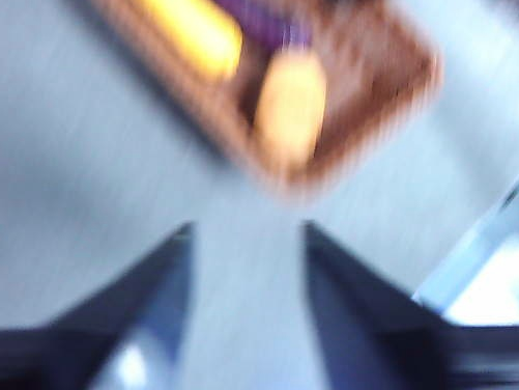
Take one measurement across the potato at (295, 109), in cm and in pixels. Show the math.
Physical size ≈ 6.9 cm
Endpoints: (257, 102), (323, 115)
Size in the image = sqrt((323 - 257)^2 + (115 - 102)^2) = 67 px
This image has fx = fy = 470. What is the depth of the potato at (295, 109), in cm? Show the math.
Distance from the camera = focal length * physical size / size in the image = 470 * 6.9 / 67 = 48.4 cm
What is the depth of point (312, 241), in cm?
11.1
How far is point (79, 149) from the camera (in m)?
0.426
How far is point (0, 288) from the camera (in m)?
0.354
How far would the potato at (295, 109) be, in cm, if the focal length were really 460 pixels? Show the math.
Distance from the camera = focal length * physical size / size in the image = 460 * 6.9 / 67 = 47.4 cm
